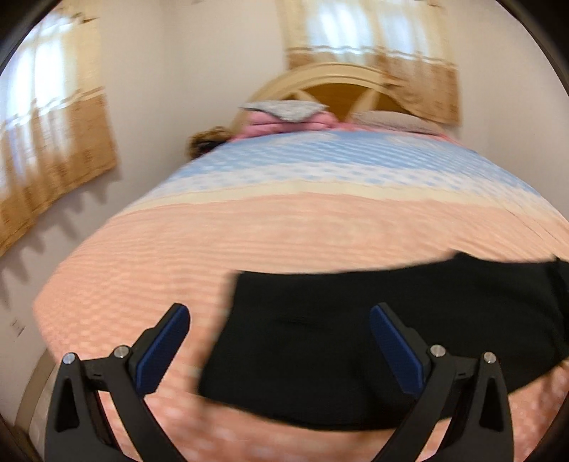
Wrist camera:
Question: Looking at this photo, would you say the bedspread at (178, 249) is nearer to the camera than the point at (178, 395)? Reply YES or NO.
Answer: NO

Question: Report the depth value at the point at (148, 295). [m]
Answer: I'd say 0.235 m.

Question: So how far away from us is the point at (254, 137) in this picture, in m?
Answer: Depth: 1.237 m.

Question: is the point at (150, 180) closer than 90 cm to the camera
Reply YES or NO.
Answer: NO

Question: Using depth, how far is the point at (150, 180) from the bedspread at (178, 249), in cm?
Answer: Somewhere around 146.7 cm.

